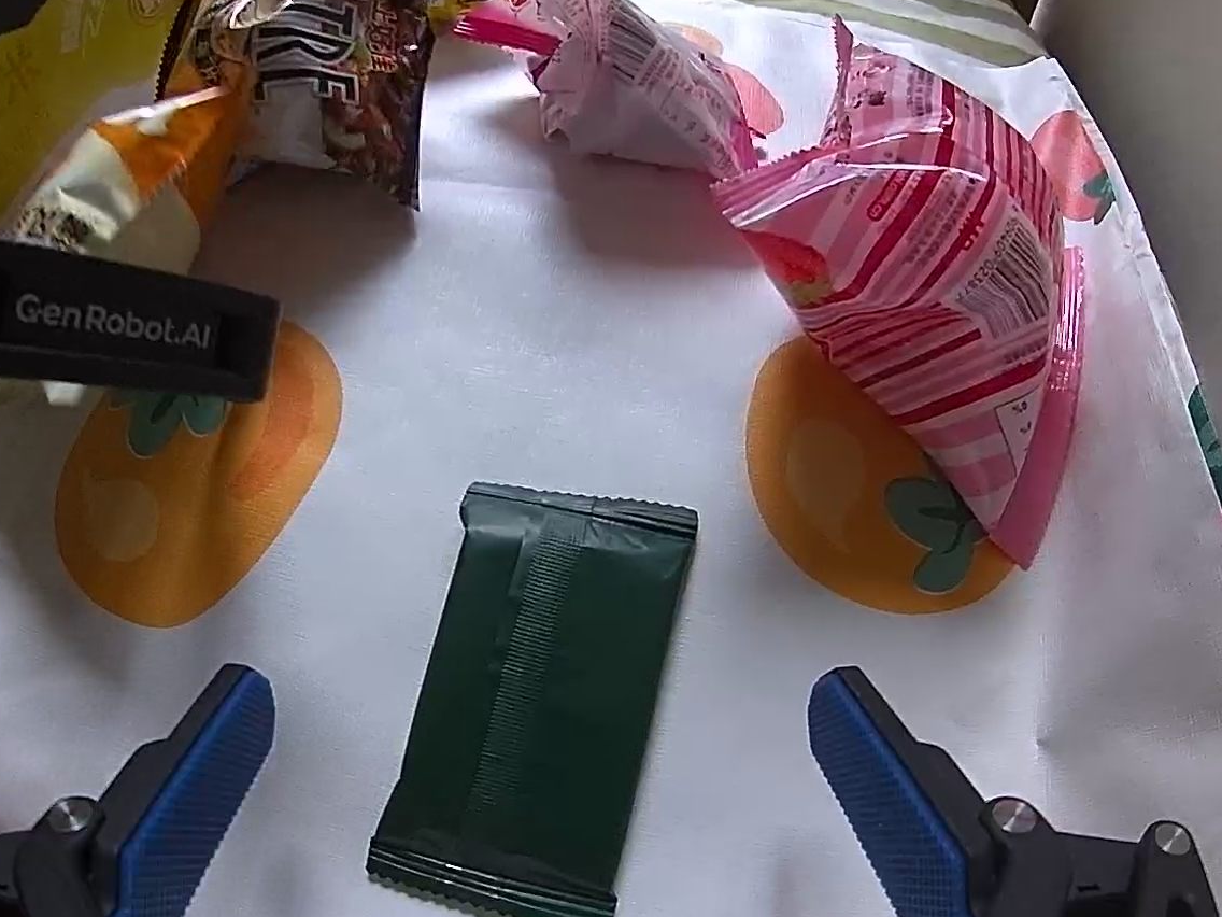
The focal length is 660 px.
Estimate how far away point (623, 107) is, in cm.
16.8
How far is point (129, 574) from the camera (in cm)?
14.7
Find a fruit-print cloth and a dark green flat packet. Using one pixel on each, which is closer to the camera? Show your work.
Fruit-print cloth: pixel (536, 360), depth ≈ 16.7 cm
Dark green flat packet: pixel (536, 715), depth ≈ 13.1 cm
Comparison: 13.1 < 16.7
Answer: dark green flat packet
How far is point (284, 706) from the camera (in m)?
0.133
